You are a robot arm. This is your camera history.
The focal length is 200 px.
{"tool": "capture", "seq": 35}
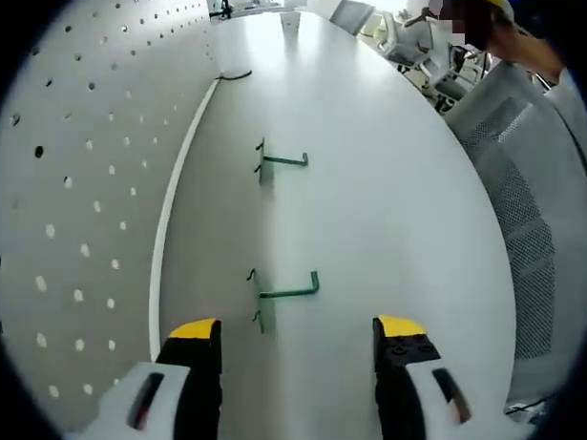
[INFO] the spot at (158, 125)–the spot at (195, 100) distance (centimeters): 9.4
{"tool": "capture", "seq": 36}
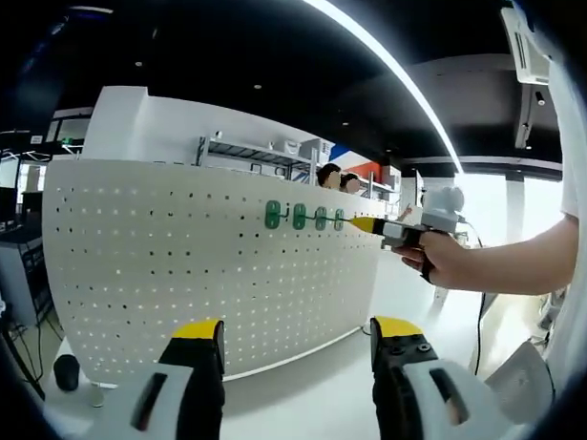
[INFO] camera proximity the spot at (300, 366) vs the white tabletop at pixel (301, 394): white tabletop at pixel (301, 394)
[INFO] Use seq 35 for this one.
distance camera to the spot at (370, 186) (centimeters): 16.3
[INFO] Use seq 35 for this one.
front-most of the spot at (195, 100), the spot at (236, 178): spot at (236, 178)
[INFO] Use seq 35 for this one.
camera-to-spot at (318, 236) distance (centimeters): 14.4
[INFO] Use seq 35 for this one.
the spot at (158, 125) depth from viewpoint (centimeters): 13.1
